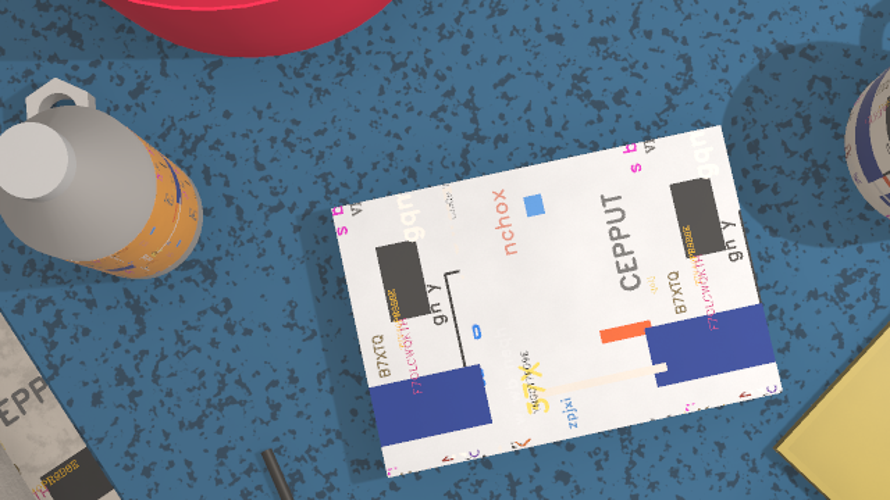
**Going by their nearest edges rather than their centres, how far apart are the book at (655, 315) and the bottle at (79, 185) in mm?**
69 millimeters

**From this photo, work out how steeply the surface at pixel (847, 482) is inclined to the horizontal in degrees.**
0 deg

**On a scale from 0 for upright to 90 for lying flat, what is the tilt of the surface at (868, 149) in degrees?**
1 deg

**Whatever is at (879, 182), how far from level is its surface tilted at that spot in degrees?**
88 deg

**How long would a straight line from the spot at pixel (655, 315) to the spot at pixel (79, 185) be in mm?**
301 millimeters

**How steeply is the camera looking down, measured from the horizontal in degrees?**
85 deg

